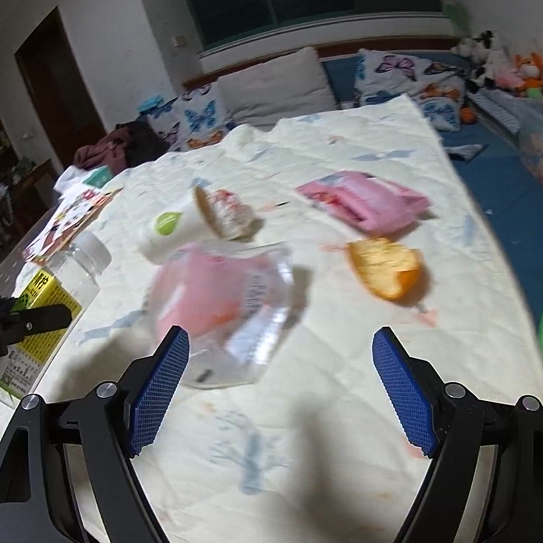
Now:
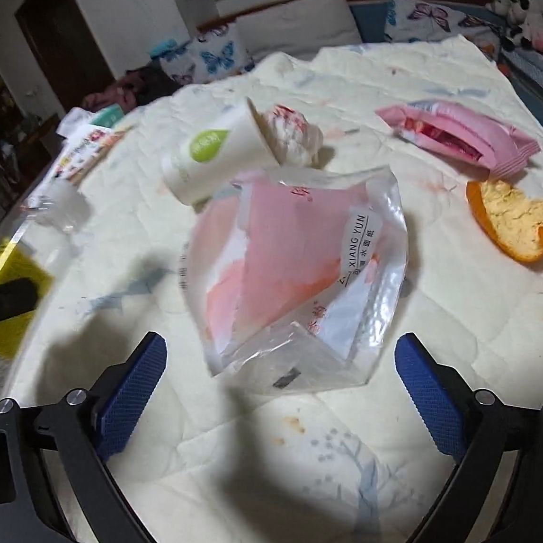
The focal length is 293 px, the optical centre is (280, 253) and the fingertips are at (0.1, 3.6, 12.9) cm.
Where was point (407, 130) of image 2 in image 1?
[321, 201]
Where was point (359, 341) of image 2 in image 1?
[252, 355]
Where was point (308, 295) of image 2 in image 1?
[214, 323]
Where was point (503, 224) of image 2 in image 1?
[382, 271]
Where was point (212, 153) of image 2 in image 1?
[170, 228]
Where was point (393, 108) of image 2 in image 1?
[309, 183]
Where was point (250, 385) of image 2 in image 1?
[182, 379]
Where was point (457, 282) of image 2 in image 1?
[331, 317]
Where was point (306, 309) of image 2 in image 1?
[218, 333]
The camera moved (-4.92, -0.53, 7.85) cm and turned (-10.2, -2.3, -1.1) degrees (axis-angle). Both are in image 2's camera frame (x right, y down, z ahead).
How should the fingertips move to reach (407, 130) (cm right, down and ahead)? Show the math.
In image 1: (321, 201)
Lens distortion: too large to triangulate
Depth by eye ≈ 21.1 cm
Right of the camera ≈ 10.6 cm
Down from the camera ≈ -10.2 cm
From the fingertips = (right, down, depth) − fingertips = (10.6, -10.2, 21.1) − (0.1, 3.6, 12.9) = (10.5, -13.8, 8.2) cm
If I closed now, would that point be between the fingertips? no
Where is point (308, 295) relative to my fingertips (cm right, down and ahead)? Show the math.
In image 1: (214, 323)
Lens distortion: small
Without the rotation = (214, 323) rotated by (10.2, 2.3, 1.1) degrees = (227, 268)
Parallax in x = 227 − 308 = -81 px
Pixels from centre = 227 − 280 = -53 px
Depth = (focal length × move right − pixels from centre × move ahead) / parallax = (293 × (-4.92) − (-53) × 7.85) / (-81) = (-1441.56 − (-416.05)) / (-81) = -1025.51 / (-81) = 12.7 cm
Right of the camera = (x − centre x) × depth / focal length = (308 − 280) × 12.7 / 293 = 1.2 cm
Down from the camera = (y − centre y) × depth / focal length = (295 − 253) × 12.7 / 293 = 1.8 cm
From the fingertips = (right, down, depth) − fingertips = (1.2, 1.8, 12.7) − (0.1, 3.6, 12.9) = (1.1, -1.8, -0.2) cm
If I closed now, would that point be between the fingertips? no
